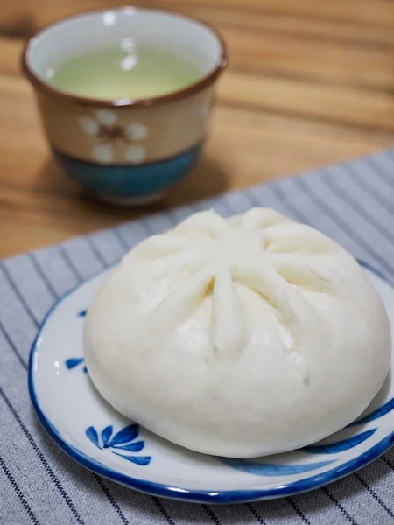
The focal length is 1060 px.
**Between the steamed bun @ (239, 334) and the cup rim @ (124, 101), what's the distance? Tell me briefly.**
Roughly 0.138 metres in a straight line.

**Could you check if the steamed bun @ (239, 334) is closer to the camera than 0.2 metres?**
No.

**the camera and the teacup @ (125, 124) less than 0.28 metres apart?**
No.

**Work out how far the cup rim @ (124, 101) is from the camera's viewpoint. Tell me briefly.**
Roughly 0.435 metres from the viewpoint.

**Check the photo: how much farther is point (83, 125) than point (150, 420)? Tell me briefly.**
Point (83, 125) sits 0.100 metres further back.

